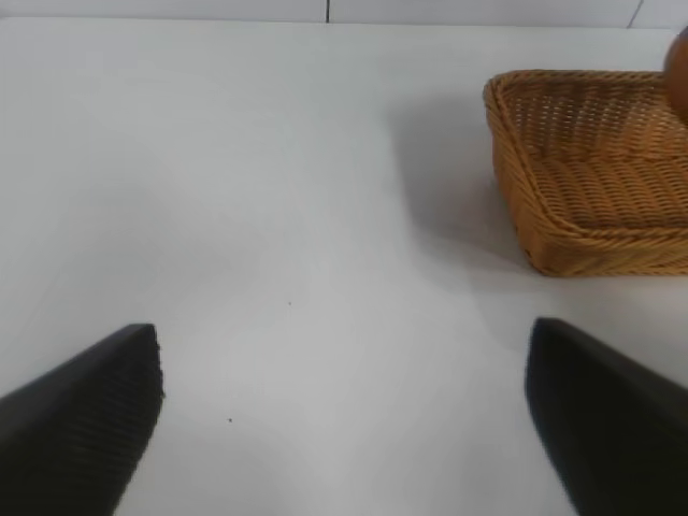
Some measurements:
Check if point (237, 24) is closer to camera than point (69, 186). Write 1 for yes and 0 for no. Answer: 0
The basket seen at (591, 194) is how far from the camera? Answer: Its depth is about 499 millimetres.
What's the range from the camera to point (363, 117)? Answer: It's 572 millimetres away.
